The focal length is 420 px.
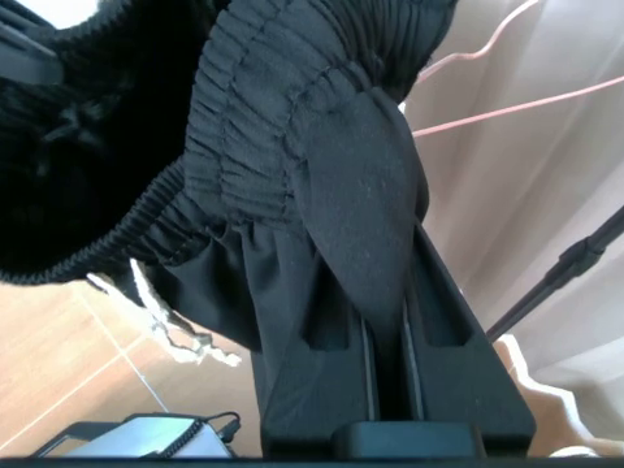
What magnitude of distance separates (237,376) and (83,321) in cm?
47.5

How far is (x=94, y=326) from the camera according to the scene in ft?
4.052

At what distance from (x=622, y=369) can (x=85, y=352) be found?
4.390 feet

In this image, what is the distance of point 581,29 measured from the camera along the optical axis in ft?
1.677

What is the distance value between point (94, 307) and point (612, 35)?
1.353 metres

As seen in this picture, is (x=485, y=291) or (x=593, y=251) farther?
(x=485, y=291)

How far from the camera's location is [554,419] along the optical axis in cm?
109.1

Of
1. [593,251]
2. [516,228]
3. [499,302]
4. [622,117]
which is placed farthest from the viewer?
[499,302]

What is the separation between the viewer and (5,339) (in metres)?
1.209

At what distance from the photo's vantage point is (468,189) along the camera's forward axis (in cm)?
87.7

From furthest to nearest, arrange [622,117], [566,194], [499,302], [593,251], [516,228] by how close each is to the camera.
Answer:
1. [499,302]
2. [516,228]
3. [566,194]
4. [622,117]
5. [593,251]

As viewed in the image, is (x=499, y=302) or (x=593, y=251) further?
(x=499, y=302)

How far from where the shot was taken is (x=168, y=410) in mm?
1129

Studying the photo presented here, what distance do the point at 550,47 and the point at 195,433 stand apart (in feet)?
3.197

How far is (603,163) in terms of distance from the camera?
601 mm

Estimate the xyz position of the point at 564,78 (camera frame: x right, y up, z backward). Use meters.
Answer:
(0.359, 0.221, -0.570)

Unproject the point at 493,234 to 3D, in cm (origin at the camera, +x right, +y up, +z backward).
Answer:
(41.2, -0.2, -92.9)

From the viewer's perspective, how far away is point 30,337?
1.215m

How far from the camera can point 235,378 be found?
117.7 centimetres

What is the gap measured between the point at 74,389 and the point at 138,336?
7.84 inches

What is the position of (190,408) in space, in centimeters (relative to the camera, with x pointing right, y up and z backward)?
(-32.2, -46.6, -113.1)

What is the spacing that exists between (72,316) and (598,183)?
1.340m

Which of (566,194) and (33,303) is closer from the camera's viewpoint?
(566,194)
